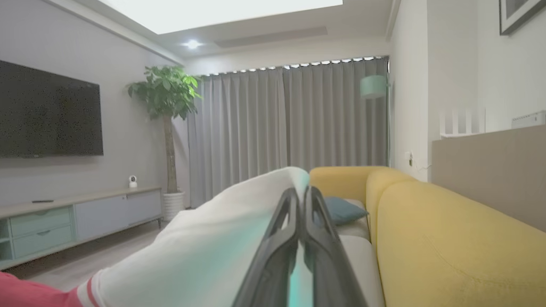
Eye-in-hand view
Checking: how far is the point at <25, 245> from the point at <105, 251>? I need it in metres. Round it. 0.6
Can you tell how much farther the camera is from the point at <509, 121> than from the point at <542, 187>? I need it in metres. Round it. 0.6
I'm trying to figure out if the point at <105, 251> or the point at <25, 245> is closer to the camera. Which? point at <25, 245>
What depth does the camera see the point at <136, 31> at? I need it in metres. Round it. 3.4
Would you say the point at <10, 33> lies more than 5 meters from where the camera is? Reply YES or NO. NO.
